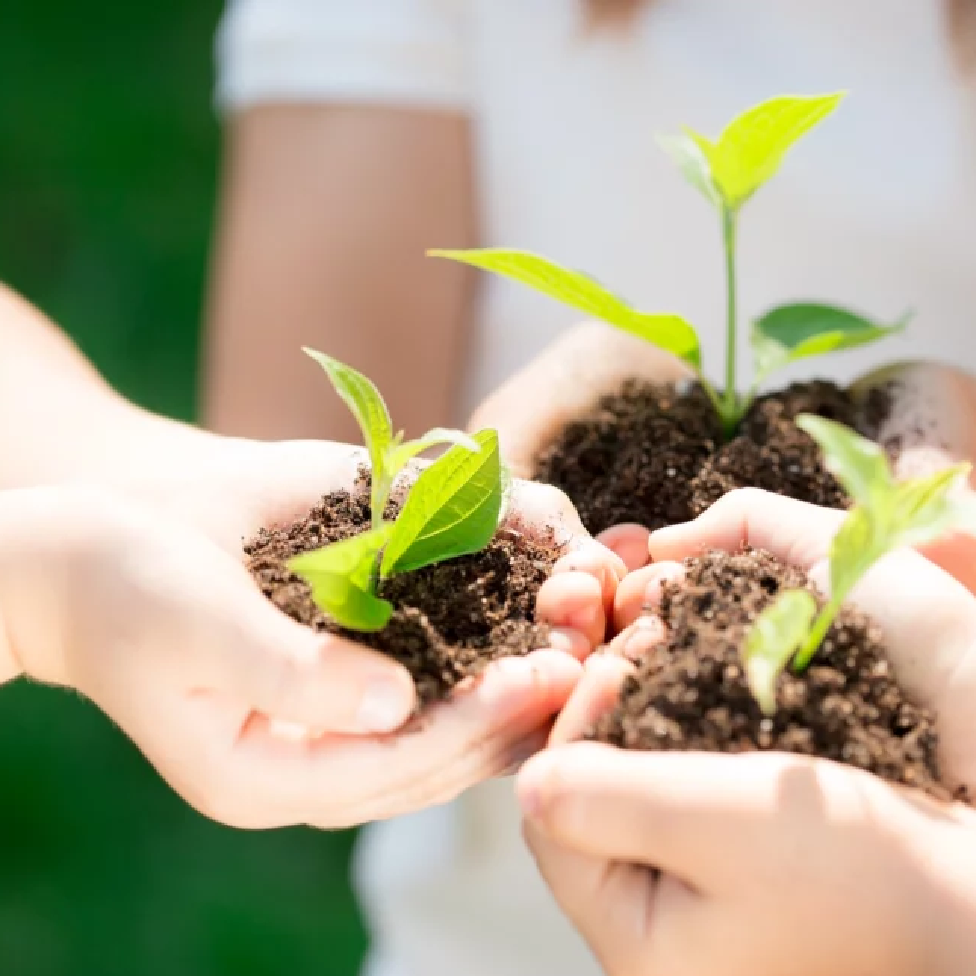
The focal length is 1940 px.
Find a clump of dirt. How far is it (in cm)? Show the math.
Location: (692, 453)
Endpoints: (536, 471), (869, 432)
Apparent size = sqrt((869 - 536)^2 + (471 - 432)^2) = 335 px
Real size ≈ 8.7 cm
Depth = focal length * real size / apparent size = 1940 * 8.7 / 335 = 50.4 cm
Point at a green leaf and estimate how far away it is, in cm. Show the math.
Location: (581, 295)
Endpoints: (430, 251), (696, 344)
Apparent size = sqrt((696 - 430)^2 + (344 - 251)^2) = 282 px
Real size ≈ 6.9 cm
Depth = focal length * real size / apparent size = 1940 * 6.9 / 282 = 47.5 cm
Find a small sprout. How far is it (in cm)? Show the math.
Location: (727, 195)
Endpoints: (435, 256), (839, 103)
Apparent size = sqrt((839 - 435)^2 + (256 - 103)^2) = 432 px
Real size ≈ 10.8 cm
Depth = focal length * real size / apparent size = 1940 * 10.8 / 432 = 48.5 cm
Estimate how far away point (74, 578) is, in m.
0.430
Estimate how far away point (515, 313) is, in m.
0.646
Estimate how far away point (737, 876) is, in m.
0.397
